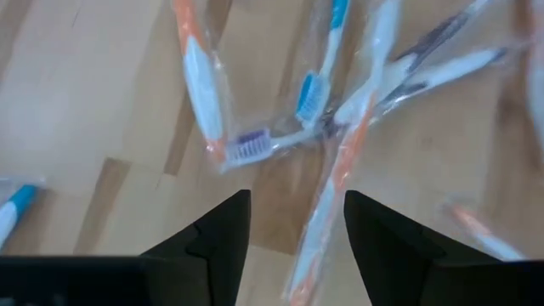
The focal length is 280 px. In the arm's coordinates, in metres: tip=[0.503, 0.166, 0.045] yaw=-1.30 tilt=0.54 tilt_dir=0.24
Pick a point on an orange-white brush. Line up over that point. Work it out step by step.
Orange-white brush: pixel (335, 184)
Going straight down, the gripper lands at: (288, 201)
Gap right in the picture ≈ 0.025 m
Gap up in the picture ≈ 0.010 m
Picture right, in the arm's axes = (cos(yaw), sin(yaw)) = (cos(-1.30), sin(-1.30)) = (0.267, -0.964)
Picture up, in the arm's axes = (-sin(yaw), cos(yaw)) = (0.964, 0.267)
Move = gap right · picture right + gap up · picture up = 0.025 · (0.267, -0.964) + 0.010 · (0.964, 0.267) = (0.016, -0.021) m
Goal = tip + move = (0.503, 0.166) + (0.016, -0.021) = (0.519, 0.145) m
Length of the move = √(0.016² + (-0.021)²) = 0.026 m
Lined up to begin with (within 0.02 m)? 0.026 ≥ 0.02, so no
